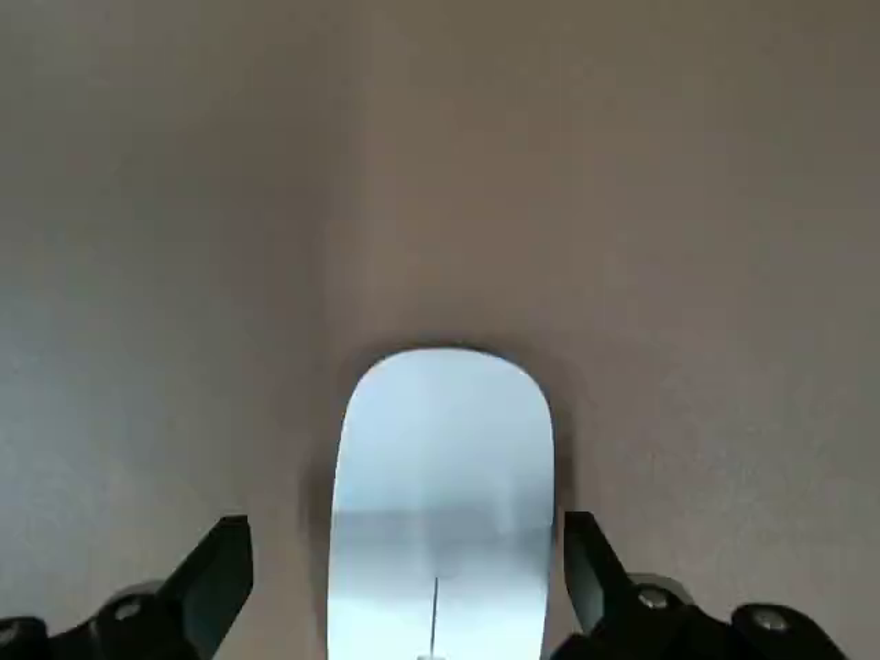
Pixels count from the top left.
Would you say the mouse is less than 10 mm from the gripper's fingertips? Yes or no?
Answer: no
